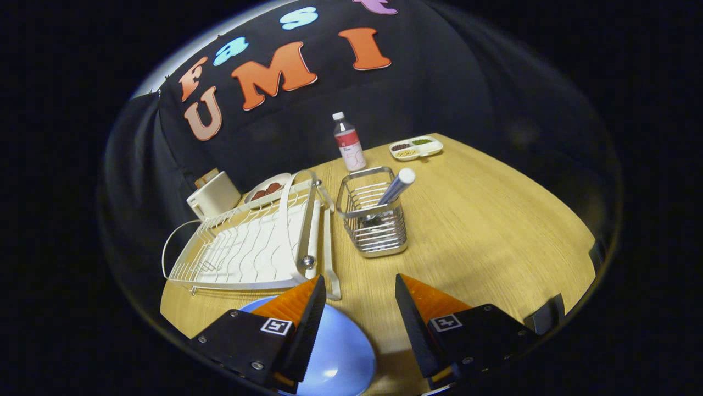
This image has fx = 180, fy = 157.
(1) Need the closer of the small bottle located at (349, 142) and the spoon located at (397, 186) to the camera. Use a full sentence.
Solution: Of the small bottle located at (349, 142) and the spoon located at (397, 186), the shallower in depth is the spoon.
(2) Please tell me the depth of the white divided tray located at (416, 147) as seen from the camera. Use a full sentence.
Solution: The white divided tray located at (416, 147) is at a depth of 18.3 inches.
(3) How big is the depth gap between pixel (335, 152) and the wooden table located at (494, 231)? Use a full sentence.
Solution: Along the depth axis, pixel (335, 152) lies beyond the wooden table located at (494, 231) by 19.9 inches.
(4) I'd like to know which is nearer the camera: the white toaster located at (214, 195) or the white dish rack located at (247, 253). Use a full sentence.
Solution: Between the white dish rack located at (247, 253) and the white toaster located at (214, 195), the nearer to the camera turns out to be the white dish rack.
